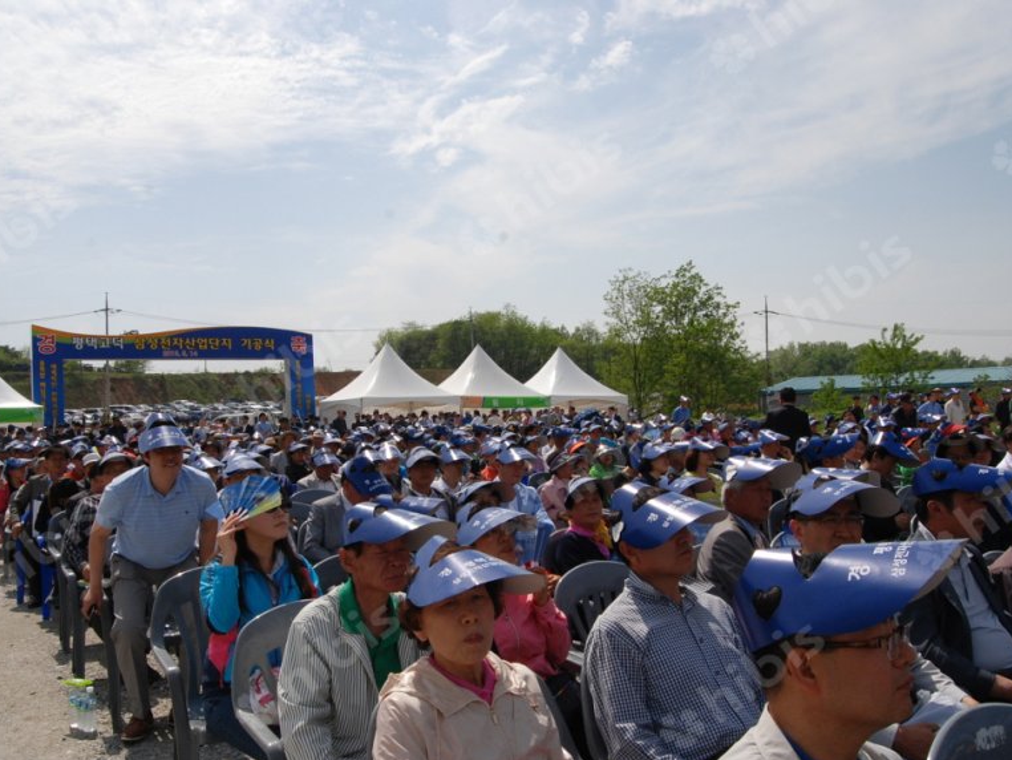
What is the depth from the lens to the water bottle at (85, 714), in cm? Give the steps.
Edges: (88, 684), (88, 738)
True size across the view ≈ 33.7 cm
Apparent size = 738 − 684 = 54 px
Focal length ≈ 800 px
Depth = focal length × true size / apparent size = 800 × 33.7 / 54 = 499.3 cm
